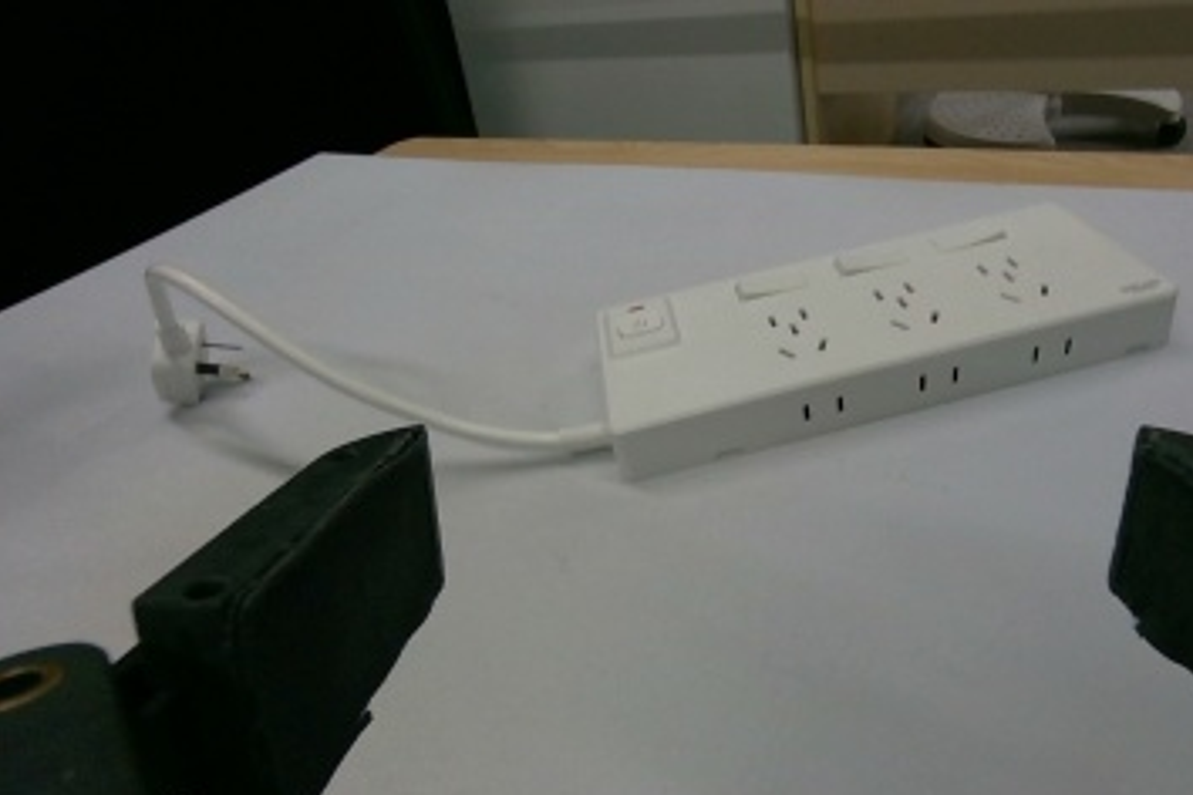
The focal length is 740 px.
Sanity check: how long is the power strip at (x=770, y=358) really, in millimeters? 210 millimeters
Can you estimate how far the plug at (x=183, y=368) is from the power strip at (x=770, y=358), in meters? 0.281 meters
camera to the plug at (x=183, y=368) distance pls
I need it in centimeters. 34.5 centimeters
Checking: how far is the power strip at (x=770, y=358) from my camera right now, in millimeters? 272 millimeters
